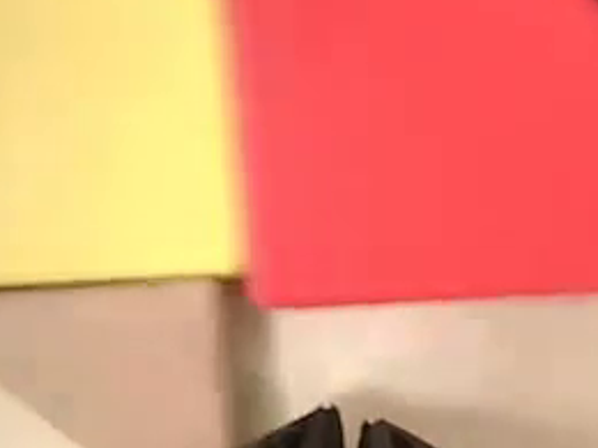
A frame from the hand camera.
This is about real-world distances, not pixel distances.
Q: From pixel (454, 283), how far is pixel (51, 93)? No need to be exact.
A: 2 inches
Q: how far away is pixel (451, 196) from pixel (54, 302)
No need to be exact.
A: 2 inches
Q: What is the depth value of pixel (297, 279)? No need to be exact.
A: 5 inches
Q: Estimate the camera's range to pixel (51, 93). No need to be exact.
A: 5 inches
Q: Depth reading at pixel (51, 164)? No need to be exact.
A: 5 inches
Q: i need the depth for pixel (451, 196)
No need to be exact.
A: 5 inches
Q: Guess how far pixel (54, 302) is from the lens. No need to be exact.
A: 5 inches
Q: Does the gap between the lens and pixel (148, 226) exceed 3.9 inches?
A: Yes
